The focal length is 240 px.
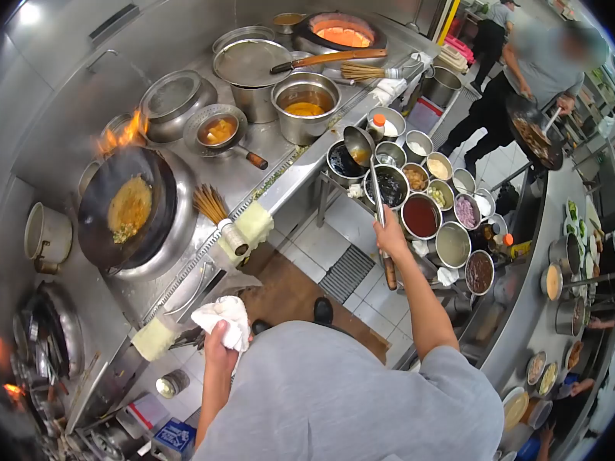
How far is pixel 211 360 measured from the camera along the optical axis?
14.44 inches

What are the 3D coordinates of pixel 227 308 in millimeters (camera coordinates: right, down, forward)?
(-151, 149, 414)

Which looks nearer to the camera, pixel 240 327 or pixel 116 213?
pixel 240 327

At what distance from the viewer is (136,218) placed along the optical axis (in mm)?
686

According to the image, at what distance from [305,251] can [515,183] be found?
2.378m

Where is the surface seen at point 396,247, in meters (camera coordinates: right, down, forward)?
(0.196, 0.036, 0.493)

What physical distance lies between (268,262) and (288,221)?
357mm

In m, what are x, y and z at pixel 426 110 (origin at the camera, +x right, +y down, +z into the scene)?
(0.988, -0.997, 1.590)

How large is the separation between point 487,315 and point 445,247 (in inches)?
23.58

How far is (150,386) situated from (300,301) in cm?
152.0

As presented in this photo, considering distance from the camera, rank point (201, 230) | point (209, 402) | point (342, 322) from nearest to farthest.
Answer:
point (209, 402) → point (201, 230) → point (342, 322)

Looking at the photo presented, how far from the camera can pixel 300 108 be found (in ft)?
2.721

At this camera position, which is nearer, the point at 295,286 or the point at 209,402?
the point at 209,402

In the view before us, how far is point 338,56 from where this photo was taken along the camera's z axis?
2.119ft

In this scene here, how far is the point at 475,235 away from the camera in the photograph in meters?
0.682

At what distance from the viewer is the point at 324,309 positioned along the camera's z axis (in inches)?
57.64

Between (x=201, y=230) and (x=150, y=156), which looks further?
(x=201, y=230)

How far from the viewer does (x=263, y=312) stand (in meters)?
1.476

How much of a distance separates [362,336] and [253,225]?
1156 mm

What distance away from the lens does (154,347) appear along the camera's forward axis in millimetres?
651

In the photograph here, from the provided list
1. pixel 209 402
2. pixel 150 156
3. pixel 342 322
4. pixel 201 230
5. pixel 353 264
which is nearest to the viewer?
pixel 209 402

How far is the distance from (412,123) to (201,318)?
216.5 centimetres

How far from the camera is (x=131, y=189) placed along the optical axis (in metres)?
0.702
